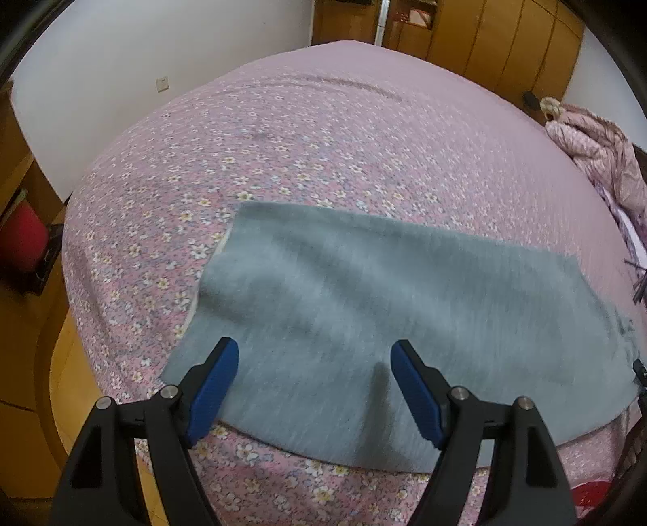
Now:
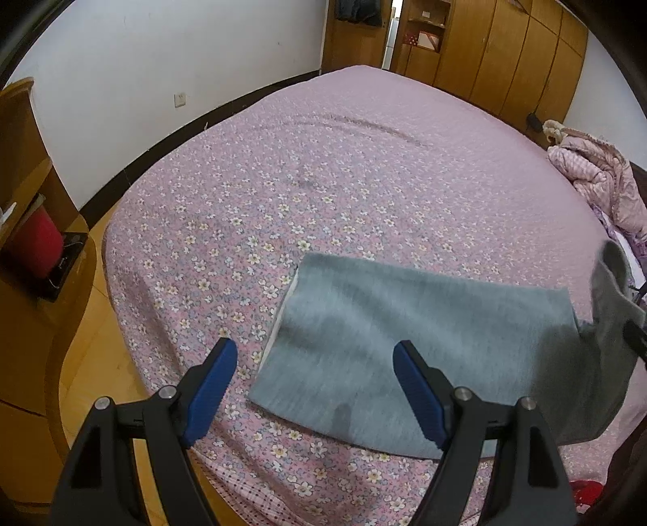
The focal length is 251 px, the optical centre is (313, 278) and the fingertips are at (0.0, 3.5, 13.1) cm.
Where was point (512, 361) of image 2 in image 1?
[521, 339]
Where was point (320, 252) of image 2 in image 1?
[262, 201]
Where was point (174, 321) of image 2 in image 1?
[105, 293]
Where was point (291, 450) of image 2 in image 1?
[217, 451]
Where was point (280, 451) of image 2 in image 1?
[205, 451]
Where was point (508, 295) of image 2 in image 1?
[511, 254]
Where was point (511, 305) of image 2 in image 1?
[516, 267]
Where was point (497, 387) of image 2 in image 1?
[502, 373]
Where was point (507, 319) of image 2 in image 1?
[511, 285]
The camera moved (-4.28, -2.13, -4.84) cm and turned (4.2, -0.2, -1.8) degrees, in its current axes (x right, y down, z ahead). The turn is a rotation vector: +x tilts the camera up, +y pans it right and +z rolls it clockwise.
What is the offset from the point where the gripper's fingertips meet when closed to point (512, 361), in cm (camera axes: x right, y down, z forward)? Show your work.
Same point in image 1: (521, 339)
Lens distortion: too large to triangulate
Depth ≈ 18.4 cm
Right of the camera ≈ 20.4 cm
Down from the camera ≈ 8.5 cm
From the fingertips = (right, down, depth) − fingertips = (20.4, 8.5, 18.4) − (0.0, 3.5, 13.1) = (20.4, 5.0, 5.3) cm
Between the fingers? no
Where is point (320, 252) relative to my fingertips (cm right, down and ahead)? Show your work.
Same point in image 1: (262, 201)
Lens distortion: small
With the camera's turn undone = (262, 201) rotated by (-4.2, 0.2, 1.8) degrees = (266, 219)
Parallax in x = 266 − 320 = -54 px
Pixels from centre = 266 − 313 = -47 px
Depth = (focal length × move right − pixels from centre × move ahead) / parallax = (251 × (-4.28) − (-47) × (-4.84)) / (-54) = (-1074.28 − 227.48) / (-54) = -1301.76 / (-54) = 24.1 cm
Right of the camera = (x − centre x) × depth / focal length = (320 − 313) × 24.1 / 251 = 0.7 cm
Down from the camera = (y − centre y) × depth / focal length = (252 − 278) × 24.1 / 251 = -2.5 cm
From the fingertips = (right, down, depth) − fingertips = (0.7, -2.5, 24.1) − (0.0, 3.5, 13.1) = (0.7, -6.0, 11.0) cm
Between the fingers? no
